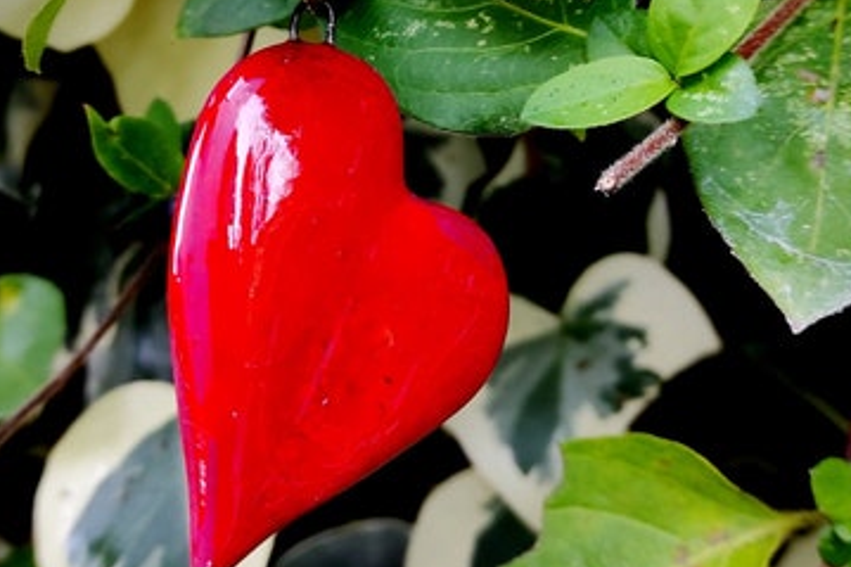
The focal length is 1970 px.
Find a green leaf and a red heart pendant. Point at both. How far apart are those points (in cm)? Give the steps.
Green leaf: pixel (835, 153), depth: about 20.8 cm
Red heart pendant: pixel (314, 297), depth: about 20.1 cm
Difference across the image: about 5.7 cm
Depth difference = 20.8 - 20.1 = 0.7 cm
Total distance = sqrt(difference across the image^2 + depth difference^2) = sqrt(5.7^2 + 0.7^2) = 5.7 cm
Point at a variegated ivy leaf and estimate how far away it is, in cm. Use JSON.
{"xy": [145, 544], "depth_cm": 26.4}
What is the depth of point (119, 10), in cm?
27.4
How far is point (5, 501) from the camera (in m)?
0.30
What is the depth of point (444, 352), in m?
0.20
